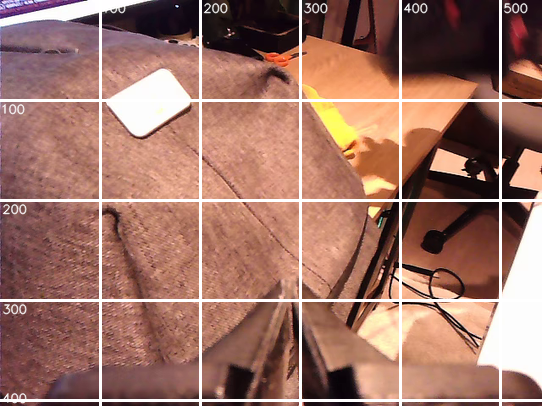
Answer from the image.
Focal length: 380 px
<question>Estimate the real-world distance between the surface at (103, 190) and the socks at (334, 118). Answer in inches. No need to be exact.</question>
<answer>about 17 inches</answer>
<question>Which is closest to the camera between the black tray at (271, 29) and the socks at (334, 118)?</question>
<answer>the socks</answer>
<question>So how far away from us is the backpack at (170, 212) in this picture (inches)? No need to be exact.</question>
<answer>about 7 inches</answer>
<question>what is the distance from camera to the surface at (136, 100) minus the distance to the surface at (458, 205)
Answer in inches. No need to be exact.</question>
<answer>about -59 inches</answer>
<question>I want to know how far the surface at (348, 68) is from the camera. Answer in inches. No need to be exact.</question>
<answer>about 30 inches</answer>
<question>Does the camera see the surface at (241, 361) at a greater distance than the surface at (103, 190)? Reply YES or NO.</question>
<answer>NO</answer>
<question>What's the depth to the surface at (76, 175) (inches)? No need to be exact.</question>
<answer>about 7 inches</answer>
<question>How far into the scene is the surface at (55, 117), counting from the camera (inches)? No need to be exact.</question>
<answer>about 8 inches</answer>
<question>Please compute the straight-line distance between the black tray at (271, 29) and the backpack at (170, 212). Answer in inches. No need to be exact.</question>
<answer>about 29 inches</answer>
